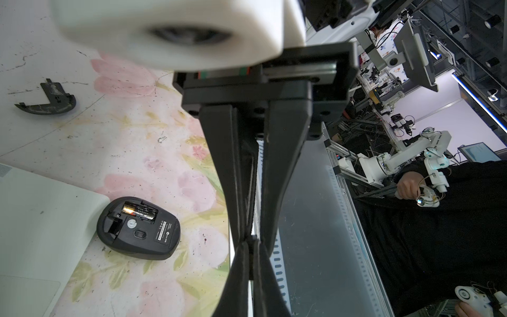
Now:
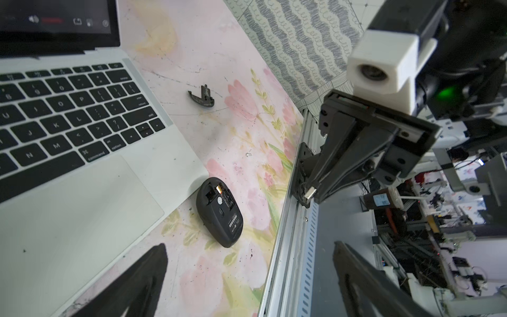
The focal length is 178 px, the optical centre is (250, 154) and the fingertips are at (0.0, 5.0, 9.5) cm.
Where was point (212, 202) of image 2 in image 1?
[120, 232]
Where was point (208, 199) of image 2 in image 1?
[113, 233]
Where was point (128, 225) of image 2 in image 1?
out of view
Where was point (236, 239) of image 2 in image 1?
[175, 245]
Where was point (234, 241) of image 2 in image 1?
[173, 247]
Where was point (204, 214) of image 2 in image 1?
[121, 247]
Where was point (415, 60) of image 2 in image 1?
out of view
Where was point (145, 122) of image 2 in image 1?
out of view
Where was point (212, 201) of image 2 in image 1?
[120, 231]
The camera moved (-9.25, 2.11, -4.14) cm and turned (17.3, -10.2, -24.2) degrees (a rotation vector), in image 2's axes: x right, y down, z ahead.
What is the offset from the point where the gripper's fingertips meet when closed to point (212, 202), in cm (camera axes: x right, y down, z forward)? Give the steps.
Match in image 1: (120, 232)
Lens distortion: small
With the camera's turn undone = (120, 232) rotated by (-17.3, 10.2, 24.2) degrees = (119, 231)
Parallax in x = 119 - 212 = -93 px
Pixels from centre = 119 - 250 = -131 px
Depth = (focal length × move right - pixels from centre × move ahead) / parallax = (178 × (-9.25) - (-131) × (-4.14)) / (-93) = (-1646.5 - 542.34) / (-93) = -2188.84 / (-93) = 23.5 cm
Right of the camera ≈ -5.0 cm
Down from the camera ≈ 5.9 cm
Offset = (right, down, depth) - fingertips = (-5.0, 5.9, 23.5) - (0.0, 5.0, 9.5) = (-5.0, 0.9, 14.0) cm
Would closing now pinch that exact spot? no
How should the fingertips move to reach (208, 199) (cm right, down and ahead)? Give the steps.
Match in image 1: (113, 233)
Lens distortion: small
With the camera's turn undone = (113, 233) rotated by (-17.3, 10.2, 24.2) degrees = (113, 228)
Parallax in x = 113 - 208 = -95 px
Pixels from centre = 113 - 250 = -137 px
Depth = (focal length × move right - pixels from centre × move ahead) / parallax = (178 × (-9.25) - (-137) × (-4.14)) / (-95) = (-1646.5 - 567.18) / (-95) = -2213.68 / (-95) = 23.3 cm
Right of the camera ≈ -5.5 cm
Down from the camera ≈ 5.5 cm
Offset = (right, down, depth) - fingertips = (-5.5, 5.5, 23.3) - (0.0, 5.0, 9.5) = (-5.5, 0.5, 13.8) cm
Would closing now pinch that exact spot? no
